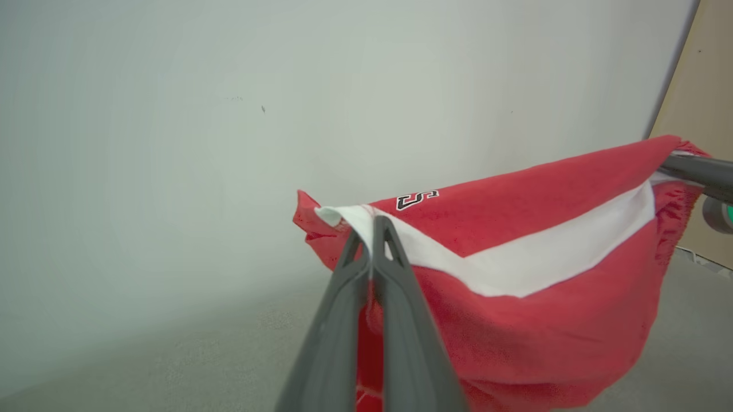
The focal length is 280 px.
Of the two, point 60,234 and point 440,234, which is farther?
point 60,234

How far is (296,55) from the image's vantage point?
39.9 centimetres

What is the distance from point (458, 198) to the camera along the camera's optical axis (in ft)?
0.516

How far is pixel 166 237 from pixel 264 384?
257 mm

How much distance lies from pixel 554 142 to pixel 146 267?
0.966 meters

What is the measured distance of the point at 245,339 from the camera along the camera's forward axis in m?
0.337

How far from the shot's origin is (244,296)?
0.488m

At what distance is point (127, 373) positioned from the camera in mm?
294

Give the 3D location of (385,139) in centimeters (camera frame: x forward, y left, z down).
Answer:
(51.4, -4.1, -10.8)

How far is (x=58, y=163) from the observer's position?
0.315m

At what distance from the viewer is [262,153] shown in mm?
422

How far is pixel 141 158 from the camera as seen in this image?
35.4 cm

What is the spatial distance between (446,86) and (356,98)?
7.64 inches

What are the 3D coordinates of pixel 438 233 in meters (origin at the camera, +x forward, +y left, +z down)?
(0.158, -0.043, 0.020)

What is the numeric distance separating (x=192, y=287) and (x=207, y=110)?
0.277 meters

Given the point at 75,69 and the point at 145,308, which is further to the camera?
the point at 145,308

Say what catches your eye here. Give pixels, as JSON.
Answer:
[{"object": "garment", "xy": [515, 274]}]

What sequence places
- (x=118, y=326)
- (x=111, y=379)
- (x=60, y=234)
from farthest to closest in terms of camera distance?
(x=118, y=326), (x=60, y=234), (x=111, y=379)
